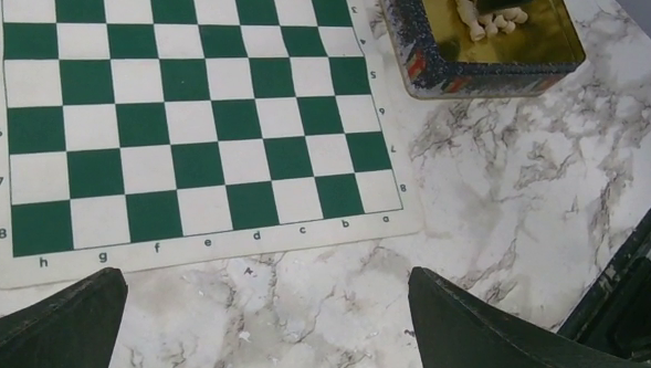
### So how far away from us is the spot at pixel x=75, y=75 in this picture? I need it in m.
0.355 m.

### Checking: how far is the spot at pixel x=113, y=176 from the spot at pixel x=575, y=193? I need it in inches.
17.0 in.

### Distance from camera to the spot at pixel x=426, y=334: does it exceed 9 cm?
Yes.

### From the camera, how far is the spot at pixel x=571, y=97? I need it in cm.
54.4 cm.

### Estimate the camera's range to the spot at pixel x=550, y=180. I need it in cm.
48.9 cm.

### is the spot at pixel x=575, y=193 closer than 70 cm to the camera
Yes.

